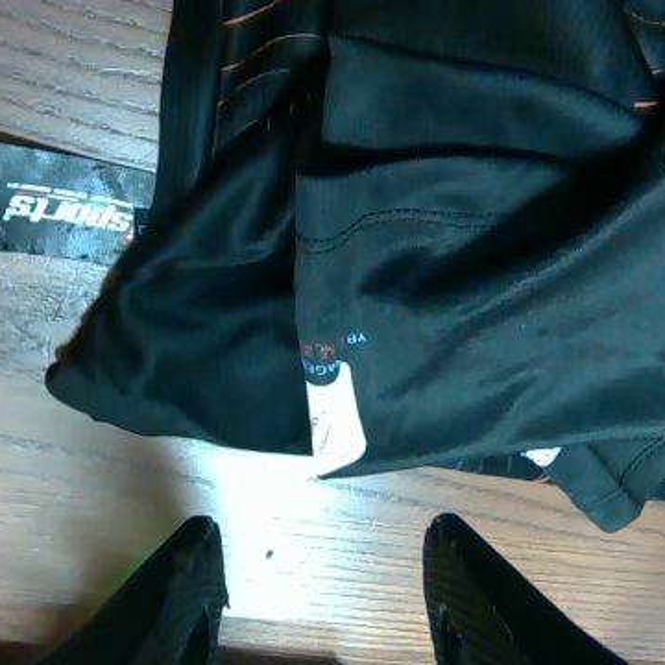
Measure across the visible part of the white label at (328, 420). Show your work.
True size ≈ 1.5 cm
Endpoints: (311, 420), (359, 420)
Size in pixels = 359 - 311 = 48 px
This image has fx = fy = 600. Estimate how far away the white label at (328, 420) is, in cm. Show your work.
Distance from the camera = focal length · true size / size in pixels = 600 · 1.5 / 48 = 18.8 cm
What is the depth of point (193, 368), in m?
0.178
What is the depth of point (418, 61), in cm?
14.0
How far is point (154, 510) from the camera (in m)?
0.225
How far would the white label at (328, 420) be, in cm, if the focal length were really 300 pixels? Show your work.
Distance from the camera = focal length · true size / size in pixels = 300 · 1.5 / 48 = 9.4 cm
